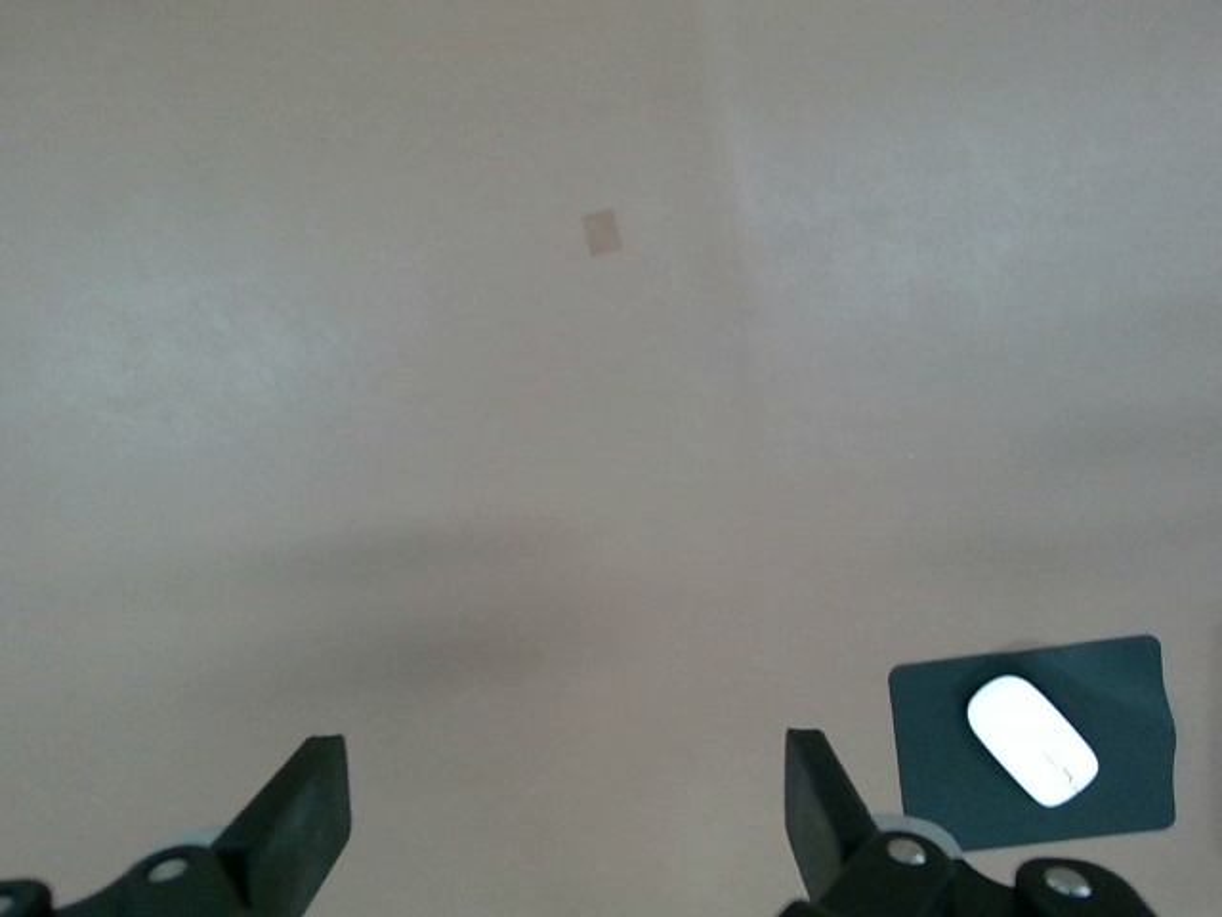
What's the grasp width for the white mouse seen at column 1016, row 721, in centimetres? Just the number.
5.8

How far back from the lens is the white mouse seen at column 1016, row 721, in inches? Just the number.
21.5

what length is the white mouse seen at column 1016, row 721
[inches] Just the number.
4.3

